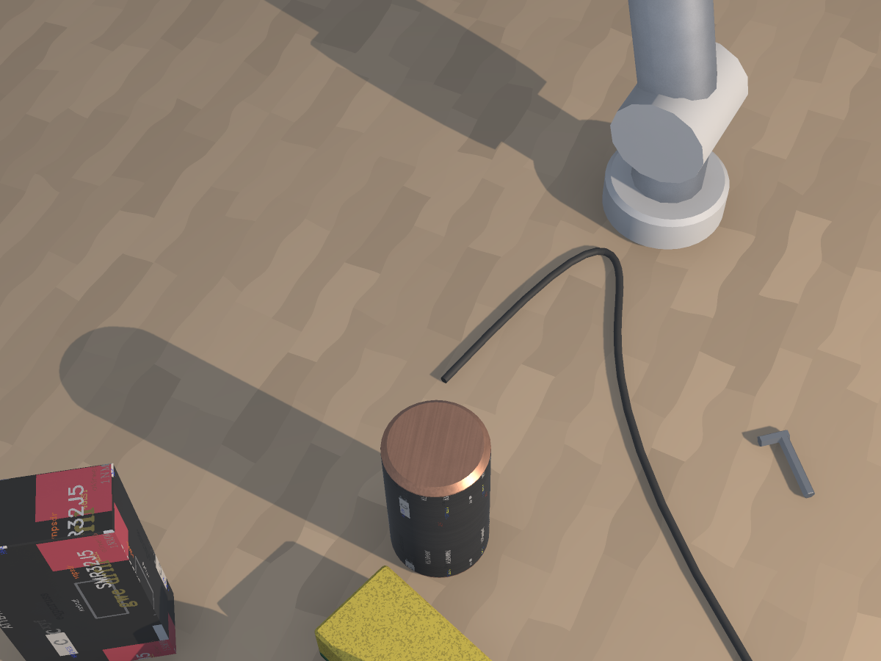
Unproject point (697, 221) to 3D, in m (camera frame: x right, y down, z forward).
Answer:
(0.194, -0.082, 0.984)

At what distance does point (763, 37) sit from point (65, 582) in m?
0.756

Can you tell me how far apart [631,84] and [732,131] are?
0.096m

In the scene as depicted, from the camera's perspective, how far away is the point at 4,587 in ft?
2.357

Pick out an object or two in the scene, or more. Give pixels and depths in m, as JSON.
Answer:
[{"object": "hex key", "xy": [790, 457], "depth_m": 0.896}]

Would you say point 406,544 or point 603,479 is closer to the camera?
point 406,544

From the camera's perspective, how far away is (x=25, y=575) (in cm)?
71.1

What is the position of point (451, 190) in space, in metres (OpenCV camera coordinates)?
(0.009, -0.112, 1.048)

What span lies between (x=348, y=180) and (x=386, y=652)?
1.365 feet

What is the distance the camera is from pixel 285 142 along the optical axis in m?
1.082

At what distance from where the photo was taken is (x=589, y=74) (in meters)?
1.120

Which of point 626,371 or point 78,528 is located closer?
point 78,528

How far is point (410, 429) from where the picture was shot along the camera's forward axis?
0.781 m

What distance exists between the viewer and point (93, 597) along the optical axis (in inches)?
29.38

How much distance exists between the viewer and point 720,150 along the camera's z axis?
106.7 centimetres

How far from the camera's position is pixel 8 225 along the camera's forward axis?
1037mm

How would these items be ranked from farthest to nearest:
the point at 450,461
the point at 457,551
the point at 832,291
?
the point at 832,291 → the point at 457,551 → the point at 450,461

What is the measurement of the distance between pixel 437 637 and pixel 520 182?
40.5 cm
